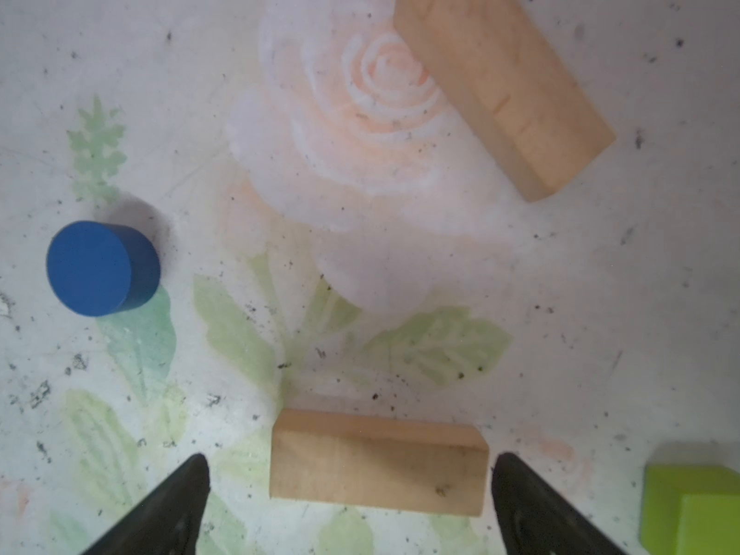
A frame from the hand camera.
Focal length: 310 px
[request] Left or right of the gripper: the blue cylinder near <102, 269>? Reply in plain English.
[reply] Going by the photo, left.
[request] Left or right of the gripper: the flat tan bar near <377, 463>? Reply in plain English.
[reply] Going by the photo, right.
[request] What's the depth of the flat tan bar near <377, 463> in this frame? Reply in plain English.
[reply] 10.8 centimetres or so.
[request] What is the up/down distance the TCP must travel in the tool frame to align with the blue cylinder near <102, 269>? Reply in plain English.
[reply] 4.8 centimetres up.
